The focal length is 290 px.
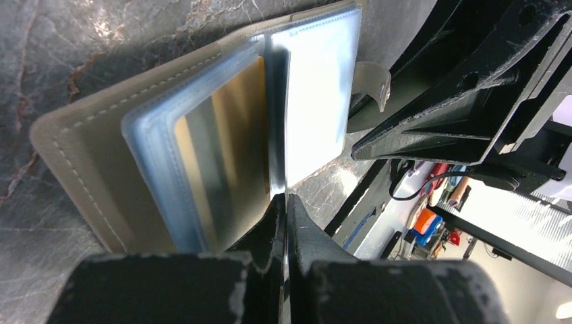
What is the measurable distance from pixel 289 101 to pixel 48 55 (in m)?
0.09

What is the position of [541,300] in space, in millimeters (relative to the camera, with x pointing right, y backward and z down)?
(2844, -3293, 1559)

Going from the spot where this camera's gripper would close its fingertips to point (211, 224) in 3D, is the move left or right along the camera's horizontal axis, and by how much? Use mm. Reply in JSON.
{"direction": "left", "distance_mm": 28}

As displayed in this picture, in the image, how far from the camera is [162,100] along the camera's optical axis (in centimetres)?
8.3

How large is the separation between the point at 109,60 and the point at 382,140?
15.1 cm

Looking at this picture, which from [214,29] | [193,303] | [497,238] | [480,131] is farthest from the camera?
[497,238]

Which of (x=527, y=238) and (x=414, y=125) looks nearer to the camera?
(x=414, y=125)

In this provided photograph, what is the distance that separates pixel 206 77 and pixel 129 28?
2.4cm

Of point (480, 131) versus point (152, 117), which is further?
point (480, 131)

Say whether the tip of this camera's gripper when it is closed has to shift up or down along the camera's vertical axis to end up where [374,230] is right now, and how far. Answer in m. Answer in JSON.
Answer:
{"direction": "down", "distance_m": 0.087}

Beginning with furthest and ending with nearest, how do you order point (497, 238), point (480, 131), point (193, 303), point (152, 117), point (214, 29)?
point (497, 238)
point (480, 131)
point (214, 29)
point (152, 117)
point (193, 303)

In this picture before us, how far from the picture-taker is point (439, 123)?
0.18 m

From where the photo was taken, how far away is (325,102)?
0.17 m

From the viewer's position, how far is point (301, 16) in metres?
0.13

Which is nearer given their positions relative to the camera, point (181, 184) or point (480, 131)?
point (181, 184)

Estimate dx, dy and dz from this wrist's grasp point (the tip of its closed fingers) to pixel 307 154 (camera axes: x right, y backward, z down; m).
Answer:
(0.012, -0.029, -0.024)

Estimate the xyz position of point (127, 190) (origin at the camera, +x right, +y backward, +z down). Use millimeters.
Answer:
(-53, -94, 9)

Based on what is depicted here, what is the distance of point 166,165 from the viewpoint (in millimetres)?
85

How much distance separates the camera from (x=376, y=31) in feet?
0.64

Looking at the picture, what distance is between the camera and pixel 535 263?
9.726 feet

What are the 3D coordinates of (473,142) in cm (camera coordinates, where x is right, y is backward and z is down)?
(11.6, -18.3, -1.3)

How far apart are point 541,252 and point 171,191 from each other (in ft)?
14.23

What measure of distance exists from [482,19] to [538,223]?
4.36m

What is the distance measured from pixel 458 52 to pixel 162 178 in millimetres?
175

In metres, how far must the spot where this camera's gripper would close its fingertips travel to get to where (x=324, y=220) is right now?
0.13

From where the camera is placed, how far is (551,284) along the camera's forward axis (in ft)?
10.81

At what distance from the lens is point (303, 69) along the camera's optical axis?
0.14m
